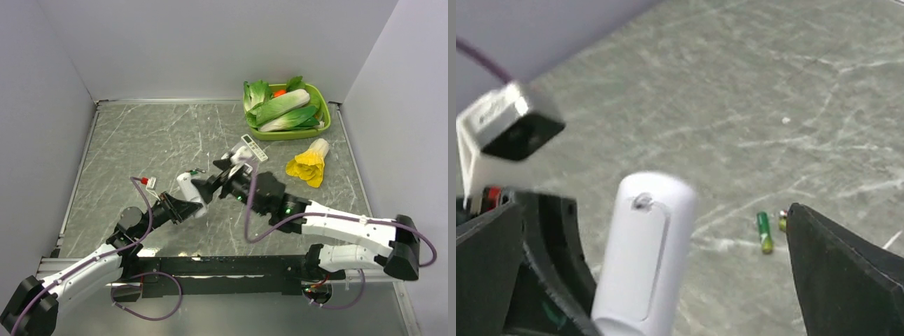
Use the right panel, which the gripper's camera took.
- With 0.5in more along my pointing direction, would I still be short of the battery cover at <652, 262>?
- Yes.
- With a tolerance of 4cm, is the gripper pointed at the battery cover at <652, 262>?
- No.
